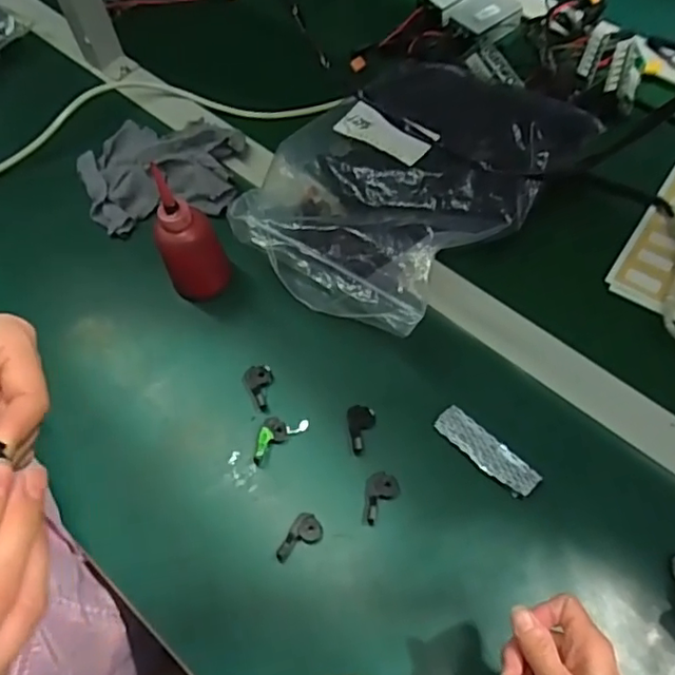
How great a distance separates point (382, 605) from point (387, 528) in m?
0.06

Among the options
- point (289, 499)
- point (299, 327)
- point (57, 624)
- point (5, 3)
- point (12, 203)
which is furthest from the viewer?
point (5, 3)

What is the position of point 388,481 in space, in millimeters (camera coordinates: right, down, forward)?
(46, 129, 571)

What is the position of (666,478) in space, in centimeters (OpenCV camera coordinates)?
(28.5, 12.2, 55.2)

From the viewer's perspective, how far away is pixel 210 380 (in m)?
0.64

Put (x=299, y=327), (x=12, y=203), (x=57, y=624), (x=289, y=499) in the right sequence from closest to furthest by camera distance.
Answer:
(x=57, y=624), (x=289, y=499), (x=299, y=327), (x=12, y=203)

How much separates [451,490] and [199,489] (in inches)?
9.21

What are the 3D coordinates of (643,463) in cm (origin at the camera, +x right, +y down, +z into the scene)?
(26.9, 11.1, 56.0)

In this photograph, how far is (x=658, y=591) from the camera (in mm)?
519

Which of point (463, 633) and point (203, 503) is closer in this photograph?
point (463, 633)

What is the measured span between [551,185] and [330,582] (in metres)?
0.49

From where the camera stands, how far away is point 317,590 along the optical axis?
0.55 meters

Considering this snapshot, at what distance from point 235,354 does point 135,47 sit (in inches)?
18.65

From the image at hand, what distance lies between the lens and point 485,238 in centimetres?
63.5

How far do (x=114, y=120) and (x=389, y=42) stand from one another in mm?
373

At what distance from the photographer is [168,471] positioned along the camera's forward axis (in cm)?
61.0

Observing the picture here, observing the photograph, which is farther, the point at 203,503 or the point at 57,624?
the point at 203,503

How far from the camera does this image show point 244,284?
2.248 ft

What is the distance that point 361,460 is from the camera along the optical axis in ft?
1.93

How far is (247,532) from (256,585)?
4.7cm

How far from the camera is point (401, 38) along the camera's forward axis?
0.84m

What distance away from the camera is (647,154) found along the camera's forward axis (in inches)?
28.96

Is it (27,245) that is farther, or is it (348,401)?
(27,245)
